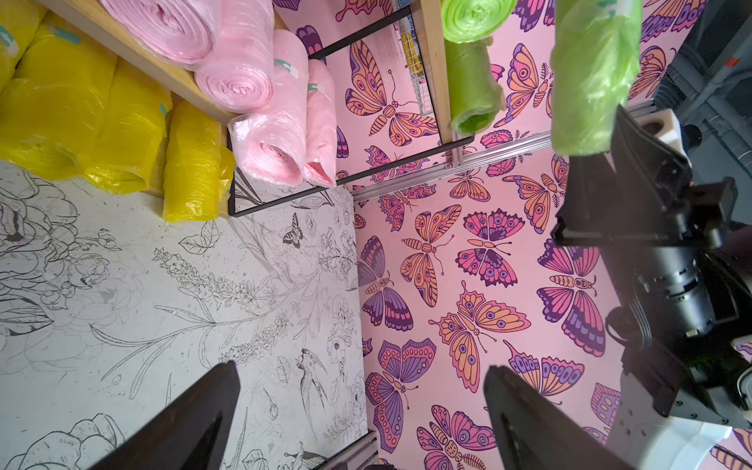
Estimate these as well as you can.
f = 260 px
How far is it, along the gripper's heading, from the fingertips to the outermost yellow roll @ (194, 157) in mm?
259

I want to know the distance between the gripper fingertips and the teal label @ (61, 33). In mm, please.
353

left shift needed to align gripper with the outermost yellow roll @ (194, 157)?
yes

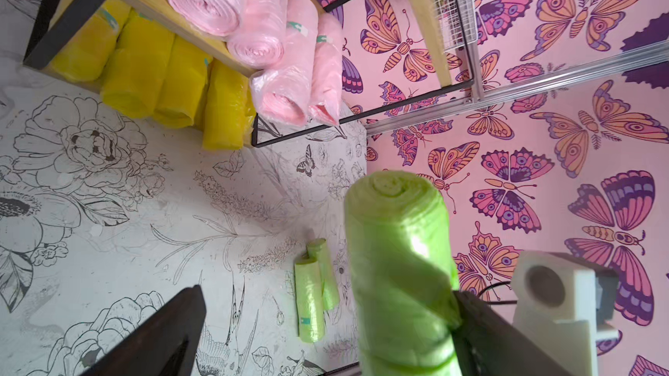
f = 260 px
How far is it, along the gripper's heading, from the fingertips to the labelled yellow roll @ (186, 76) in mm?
283

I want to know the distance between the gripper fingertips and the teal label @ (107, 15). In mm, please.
337

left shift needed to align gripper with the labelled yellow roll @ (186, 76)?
yes

